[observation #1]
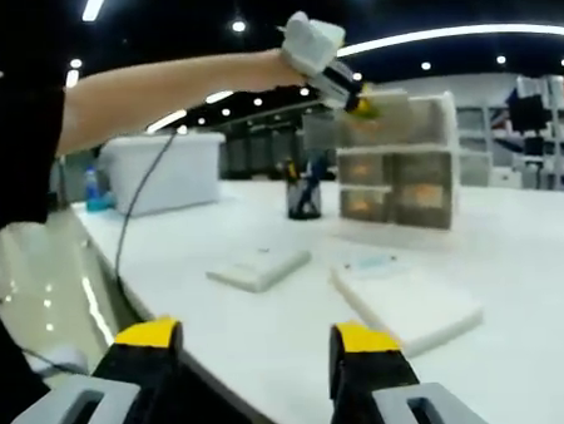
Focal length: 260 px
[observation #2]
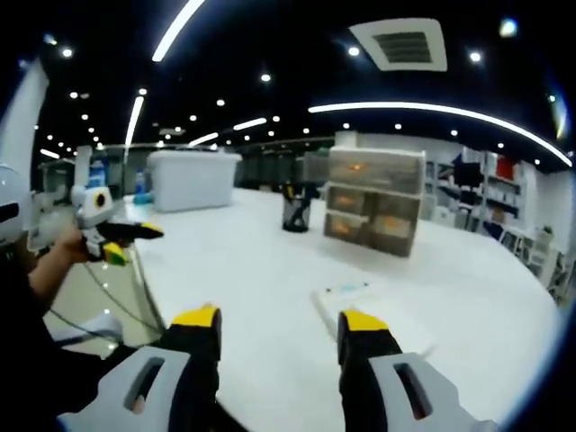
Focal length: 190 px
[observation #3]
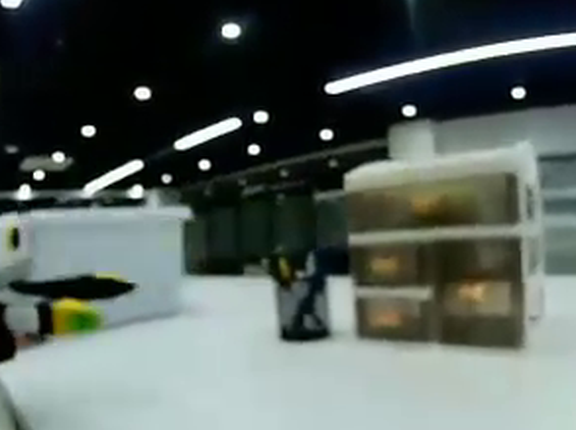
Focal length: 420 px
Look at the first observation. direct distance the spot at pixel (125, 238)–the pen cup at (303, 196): 40 cm.
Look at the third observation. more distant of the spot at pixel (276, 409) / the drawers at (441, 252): The drawers at (441, 252).
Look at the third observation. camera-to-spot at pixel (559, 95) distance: 426 cm.
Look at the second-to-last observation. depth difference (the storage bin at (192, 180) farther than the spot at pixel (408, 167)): 38 cm.
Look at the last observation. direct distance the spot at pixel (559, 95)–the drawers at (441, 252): 519 cm.
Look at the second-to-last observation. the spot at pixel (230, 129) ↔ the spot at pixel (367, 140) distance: 418 cm.
